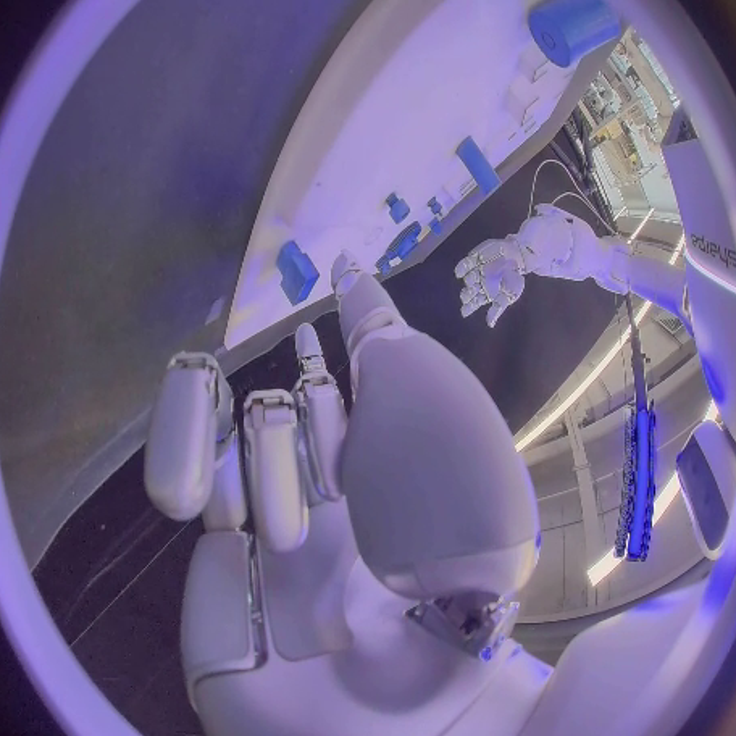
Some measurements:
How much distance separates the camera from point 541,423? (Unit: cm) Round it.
207cm.

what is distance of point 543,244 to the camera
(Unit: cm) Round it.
Point 543,244 sits about 27cm away.

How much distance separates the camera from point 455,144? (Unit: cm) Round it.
It's roughly 11cm from the lens.

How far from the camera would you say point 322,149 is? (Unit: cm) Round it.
Somewhere near 7cm.

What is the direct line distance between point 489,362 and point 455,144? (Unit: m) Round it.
It's about 1.20m.

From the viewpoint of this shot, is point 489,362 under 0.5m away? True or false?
False

